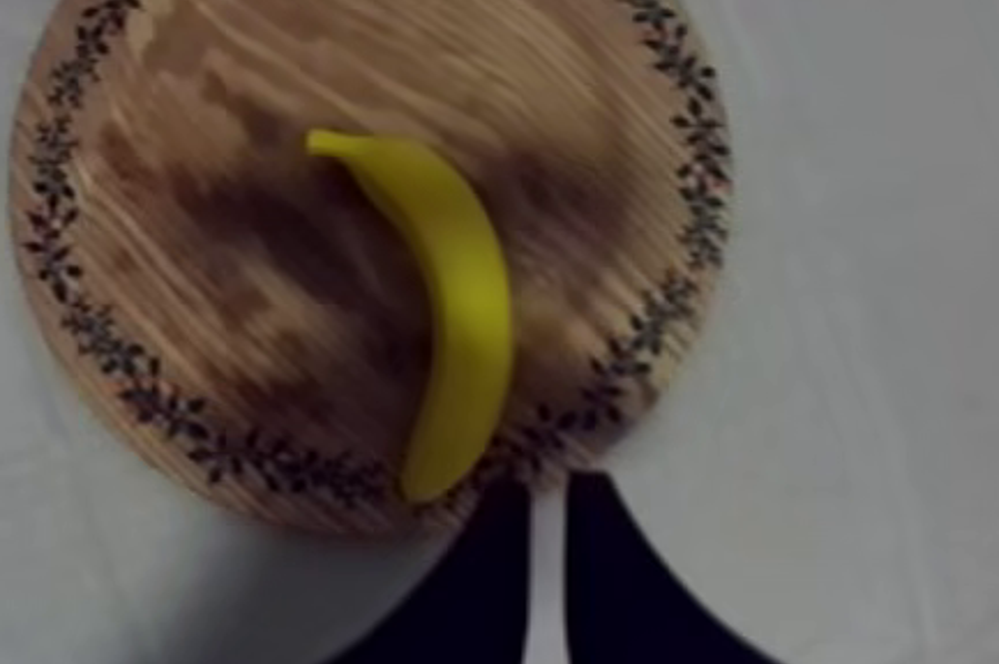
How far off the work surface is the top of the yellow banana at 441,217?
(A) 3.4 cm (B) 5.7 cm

(A) 3.4 cm

